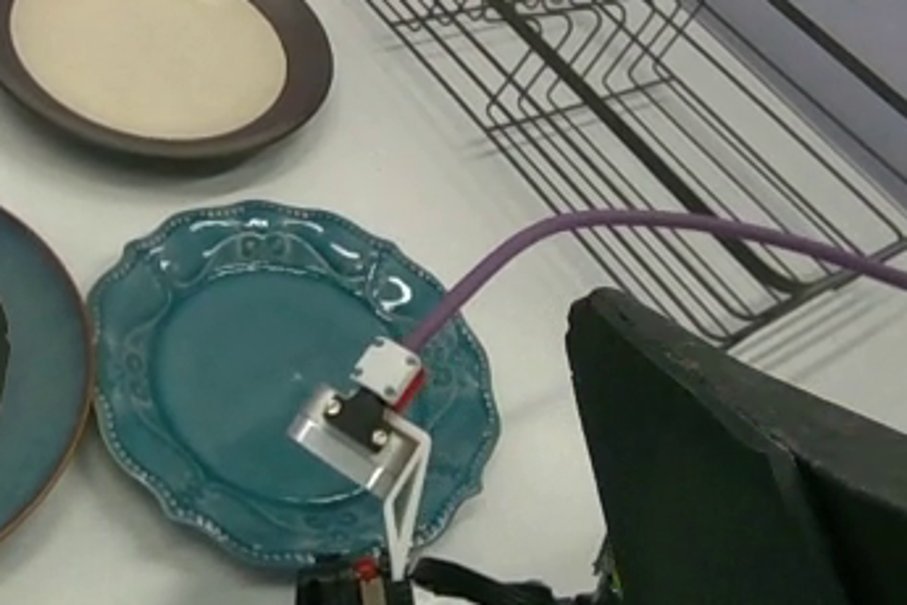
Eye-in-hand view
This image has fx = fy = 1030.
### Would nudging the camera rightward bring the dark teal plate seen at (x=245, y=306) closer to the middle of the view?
no

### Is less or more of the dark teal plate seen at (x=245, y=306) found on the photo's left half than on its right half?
more

